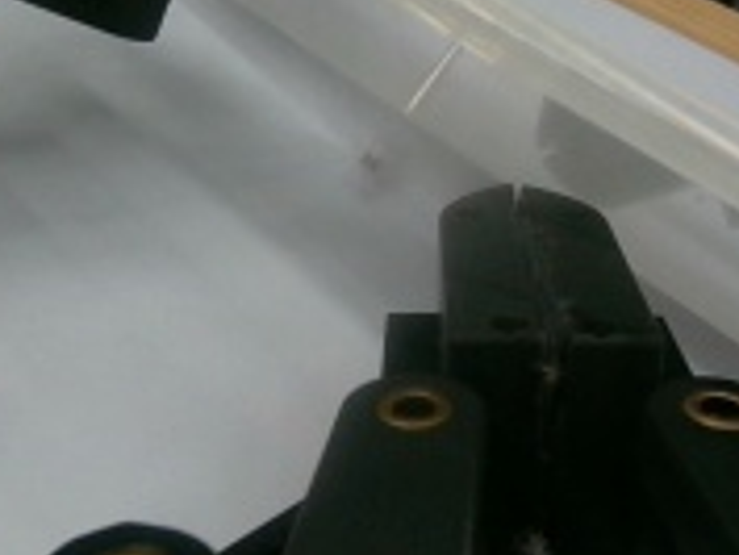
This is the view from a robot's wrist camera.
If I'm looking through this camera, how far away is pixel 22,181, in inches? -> around 14.3in
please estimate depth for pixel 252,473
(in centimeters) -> around 27.5cm
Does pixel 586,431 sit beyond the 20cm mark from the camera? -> no
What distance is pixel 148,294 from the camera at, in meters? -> around 0.322m
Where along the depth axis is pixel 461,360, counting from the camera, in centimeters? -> around 8.2cm
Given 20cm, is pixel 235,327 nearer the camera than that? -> no
